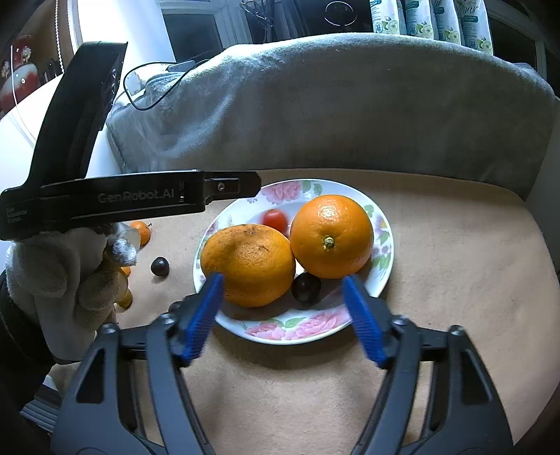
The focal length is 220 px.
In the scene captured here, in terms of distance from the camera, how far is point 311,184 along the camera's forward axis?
0.239 metres

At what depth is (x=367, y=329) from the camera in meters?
0.071

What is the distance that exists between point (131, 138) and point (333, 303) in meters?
0.494

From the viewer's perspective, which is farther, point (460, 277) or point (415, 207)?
point (415, 207)

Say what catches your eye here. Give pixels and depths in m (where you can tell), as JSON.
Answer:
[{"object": "small red tomato", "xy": [275, 219], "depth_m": 0.211}, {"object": "dark grape", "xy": [306, 287], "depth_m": 0.156}, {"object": "small kumquat", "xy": [142, 231]}, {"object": "flower-patterned plate", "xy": [298, 333], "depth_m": 0.128}]

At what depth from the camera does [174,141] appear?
304 millimetres

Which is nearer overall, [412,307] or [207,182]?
[207,182]

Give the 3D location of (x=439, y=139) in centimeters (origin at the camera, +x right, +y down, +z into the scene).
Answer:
(18.3, -9.5, 18.7)

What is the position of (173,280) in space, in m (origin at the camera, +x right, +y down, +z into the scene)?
(-0.122, 0.067, 0.215)

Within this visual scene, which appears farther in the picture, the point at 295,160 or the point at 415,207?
the point at 295,160

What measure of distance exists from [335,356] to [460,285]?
0.127 m

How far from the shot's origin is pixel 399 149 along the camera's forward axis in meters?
0.218

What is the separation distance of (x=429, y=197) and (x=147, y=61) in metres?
0.742

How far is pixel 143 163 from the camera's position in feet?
1.319

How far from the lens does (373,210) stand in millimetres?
188

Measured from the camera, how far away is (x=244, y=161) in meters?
0.289

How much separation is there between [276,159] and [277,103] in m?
0.076

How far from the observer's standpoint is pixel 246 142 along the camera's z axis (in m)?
0.265
